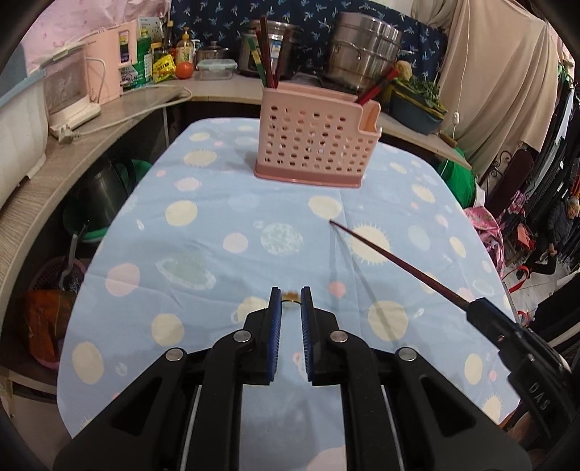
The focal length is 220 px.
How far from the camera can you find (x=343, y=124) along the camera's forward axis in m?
0.279

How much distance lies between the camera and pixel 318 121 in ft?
0.904

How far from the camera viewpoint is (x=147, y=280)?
7.92 inches

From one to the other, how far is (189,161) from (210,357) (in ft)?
1.199

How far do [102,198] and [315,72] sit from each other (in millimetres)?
1118

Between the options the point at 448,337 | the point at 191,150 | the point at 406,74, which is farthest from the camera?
the point at 406,74

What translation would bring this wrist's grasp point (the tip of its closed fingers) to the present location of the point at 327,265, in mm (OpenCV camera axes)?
(43, 1, 127)

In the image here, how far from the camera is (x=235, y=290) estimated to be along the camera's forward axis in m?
0.218

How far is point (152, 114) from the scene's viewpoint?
0.491m

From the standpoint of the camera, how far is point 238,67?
2.294 feet

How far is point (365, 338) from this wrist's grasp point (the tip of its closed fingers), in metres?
0.129

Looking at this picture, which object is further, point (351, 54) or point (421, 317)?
point (351, 54)

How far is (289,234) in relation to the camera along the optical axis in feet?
0.913

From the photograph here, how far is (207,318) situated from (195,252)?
0.080 metres

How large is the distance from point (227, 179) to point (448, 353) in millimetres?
397

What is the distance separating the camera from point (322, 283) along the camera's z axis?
24.1cm

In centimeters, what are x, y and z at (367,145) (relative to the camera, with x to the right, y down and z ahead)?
(11.9, -13.9, 31.1)

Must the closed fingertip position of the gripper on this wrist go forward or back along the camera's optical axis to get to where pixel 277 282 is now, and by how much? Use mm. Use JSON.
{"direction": "forward", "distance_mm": 102}

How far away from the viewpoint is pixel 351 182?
1.203 ft

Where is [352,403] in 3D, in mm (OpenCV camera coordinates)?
(17, 46, 46)

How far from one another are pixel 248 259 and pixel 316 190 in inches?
6.56

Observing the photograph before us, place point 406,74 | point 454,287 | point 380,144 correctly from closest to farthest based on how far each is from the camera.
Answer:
point 454,287
point 380,144
point 406,74

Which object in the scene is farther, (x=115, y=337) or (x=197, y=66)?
(x=197, y=66)

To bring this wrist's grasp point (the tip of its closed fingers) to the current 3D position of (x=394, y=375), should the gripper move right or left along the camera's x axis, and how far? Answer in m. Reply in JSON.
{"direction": "right", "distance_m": 0.036}

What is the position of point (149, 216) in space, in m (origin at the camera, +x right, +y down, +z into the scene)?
(-0.191, -0.025, 0.256)

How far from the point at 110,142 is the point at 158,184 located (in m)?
0.142

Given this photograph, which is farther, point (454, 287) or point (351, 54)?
point (351, 54)
